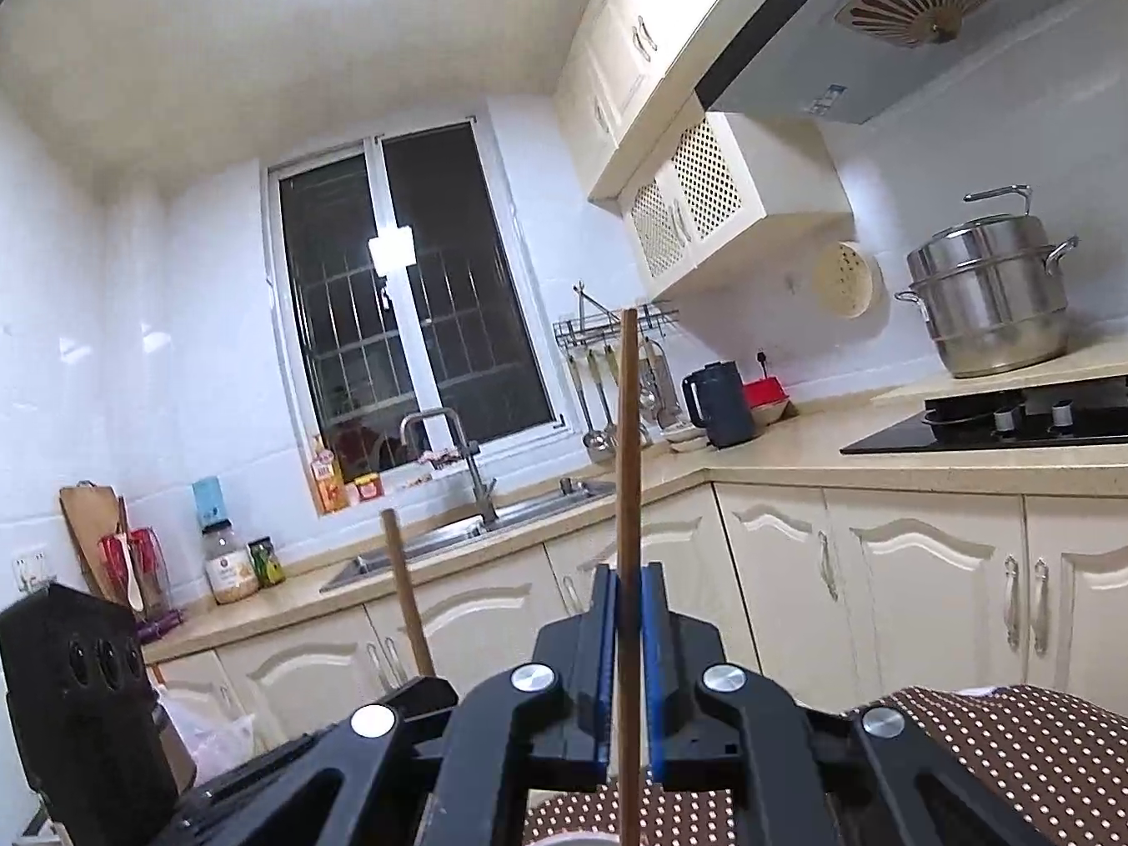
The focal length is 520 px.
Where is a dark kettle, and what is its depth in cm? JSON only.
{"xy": [715, 397], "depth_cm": 139.5}
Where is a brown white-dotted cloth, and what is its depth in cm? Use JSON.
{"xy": [688, 830], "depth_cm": 26.6}
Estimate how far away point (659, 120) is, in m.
1.26
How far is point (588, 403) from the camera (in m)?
1.72
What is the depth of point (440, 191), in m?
1.66
